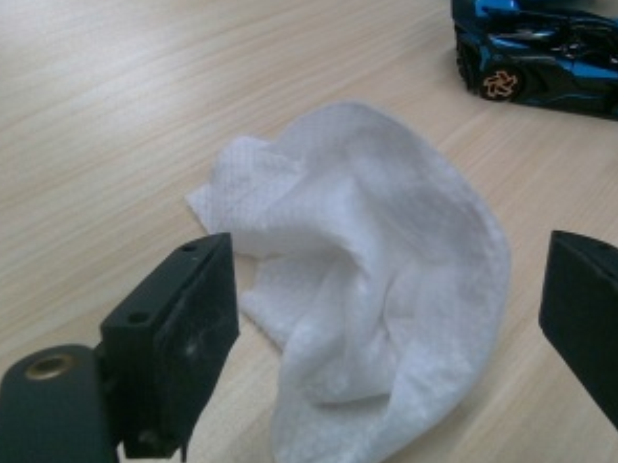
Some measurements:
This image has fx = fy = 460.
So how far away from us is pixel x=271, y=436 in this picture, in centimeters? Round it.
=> Pixel x=271, y=436 sits about 14 centimeters away.
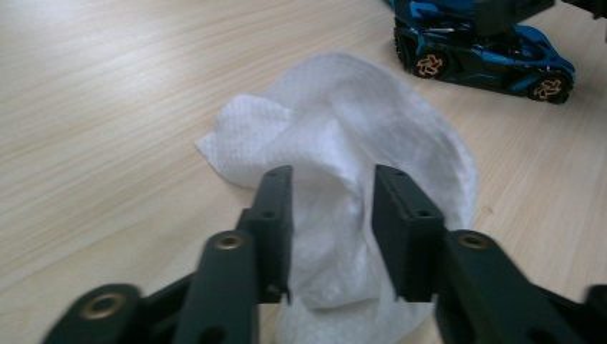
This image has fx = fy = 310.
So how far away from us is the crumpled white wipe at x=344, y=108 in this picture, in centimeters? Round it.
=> The crumpled white wipe at x=344, y=108 sits about 10 centimeters away.
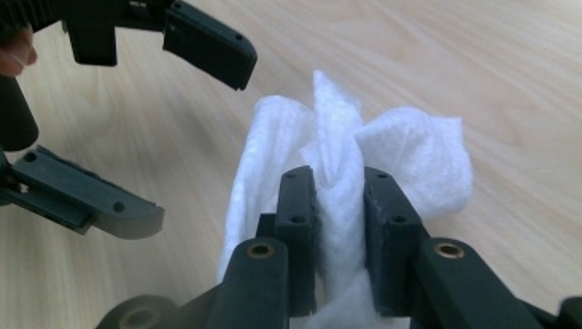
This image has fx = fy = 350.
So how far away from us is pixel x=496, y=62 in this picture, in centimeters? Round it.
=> Pixel x=496, y=62 sits about 18 centimeters away.
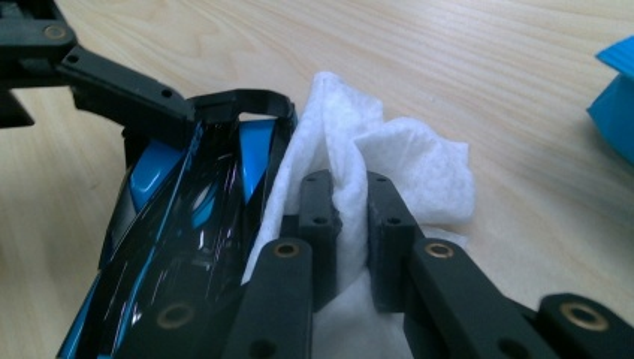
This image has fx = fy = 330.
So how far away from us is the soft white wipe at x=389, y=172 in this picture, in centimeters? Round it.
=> The soft white wipe at x=389, y=172 sits about 10 centimeters away.
